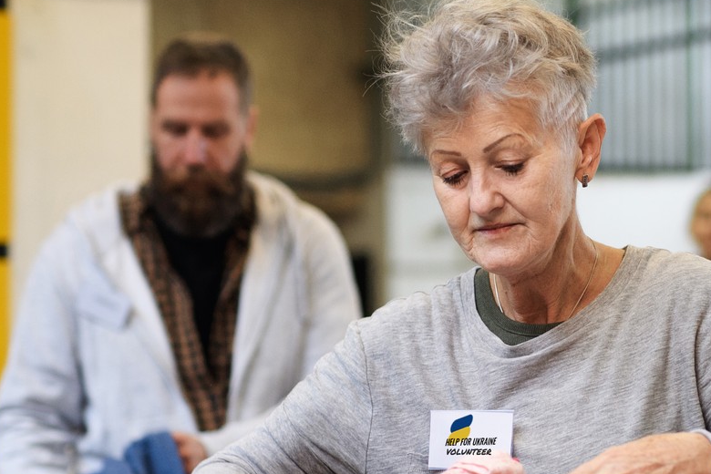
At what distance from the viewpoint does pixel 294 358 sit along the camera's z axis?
10.0 feet

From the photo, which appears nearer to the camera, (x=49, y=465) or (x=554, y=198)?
(x=554, y=198)

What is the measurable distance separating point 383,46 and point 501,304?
1.05 ft

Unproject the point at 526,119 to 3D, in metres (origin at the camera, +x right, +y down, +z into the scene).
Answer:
(0.17, -0.12, 1.56)

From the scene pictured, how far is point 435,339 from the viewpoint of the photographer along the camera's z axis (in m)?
1.69

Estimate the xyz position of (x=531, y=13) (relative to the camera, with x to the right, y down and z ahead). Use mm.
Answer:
(183, -231, 1591)

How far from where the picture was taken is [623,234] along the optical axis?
41.3 ft

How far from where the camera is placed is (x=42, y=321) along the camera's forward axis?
303 cm

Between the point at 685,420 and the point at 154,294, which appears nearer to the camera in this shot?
the point at 685,420

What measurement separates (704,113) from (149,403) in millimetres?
10995

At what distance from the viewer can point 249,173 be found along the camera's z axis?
3.23 metres

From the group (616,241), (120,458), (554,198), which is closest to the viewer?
(554,198)

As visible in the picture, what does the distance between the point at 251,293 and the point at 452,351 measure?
54.7 inches

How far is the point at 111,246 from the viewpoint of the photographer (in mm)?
3063

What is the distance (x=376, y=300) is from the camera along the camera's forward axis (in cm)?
1215

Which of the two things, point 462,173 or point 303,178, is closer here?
point 462,173

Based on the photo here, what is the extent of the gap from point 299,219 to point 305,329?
237mm

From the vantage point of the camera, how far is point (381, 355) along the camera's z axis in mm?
1708

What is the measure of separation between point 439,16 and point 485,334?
13.4 inches

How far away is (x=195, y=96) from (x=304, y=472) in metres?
1.43

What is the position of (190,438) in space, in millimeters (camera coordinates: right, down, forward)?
(-282, 348, 2657)

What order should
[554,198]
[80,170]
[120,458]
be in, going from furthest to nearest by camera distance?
[80,170] → [120,458] → [554,198]

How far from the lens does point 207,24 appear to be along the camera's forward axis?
39.9ft
